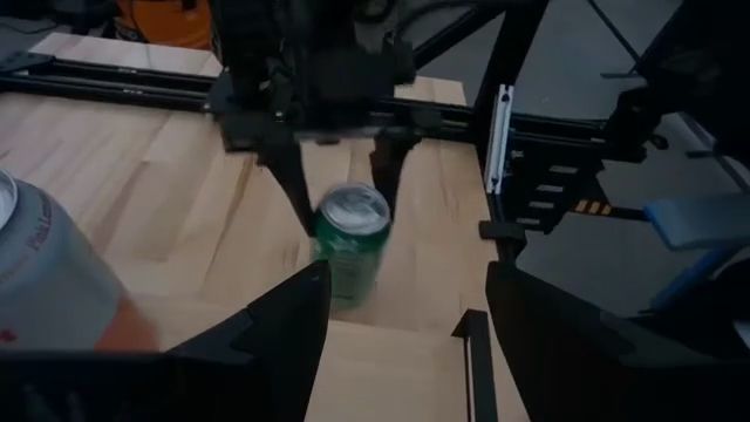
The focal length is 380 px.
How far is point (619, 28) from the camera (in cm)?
298.1
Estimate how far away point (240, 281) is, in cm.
40.2
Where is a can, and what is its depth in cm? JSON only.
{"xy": [352, 242], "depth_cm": 28.7}
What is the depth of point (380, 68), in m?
0.25
